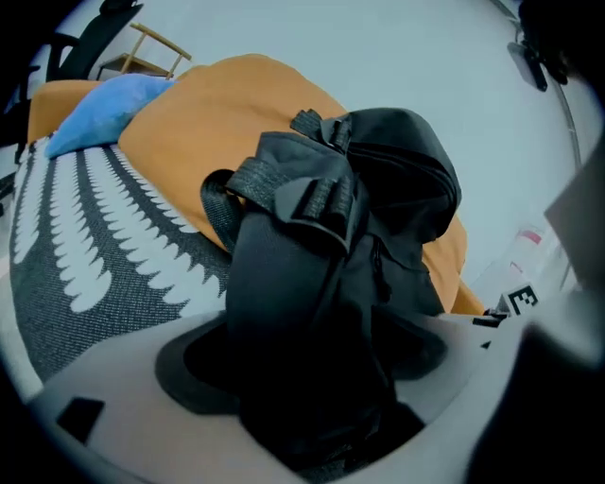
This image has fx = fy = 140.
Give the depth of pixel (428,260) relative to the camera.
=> It's about 29.9 cm away.
